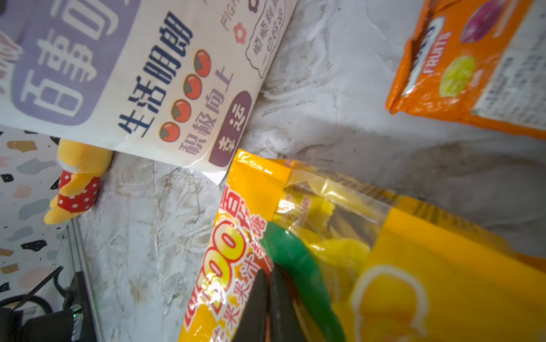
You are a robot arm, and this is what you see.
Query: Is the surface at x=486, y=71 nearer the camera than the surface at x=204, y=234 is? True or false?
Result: True.
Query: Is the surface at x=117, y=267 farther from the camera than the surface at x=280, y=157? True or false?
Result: True.
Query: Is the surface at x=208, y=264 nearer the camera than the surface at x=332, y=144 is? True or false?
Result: True.
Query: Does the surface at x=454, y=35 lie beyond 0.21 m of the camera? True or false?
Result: False.
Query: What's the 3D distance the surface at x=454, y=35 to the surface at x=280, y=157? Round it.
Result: 0.13 m.
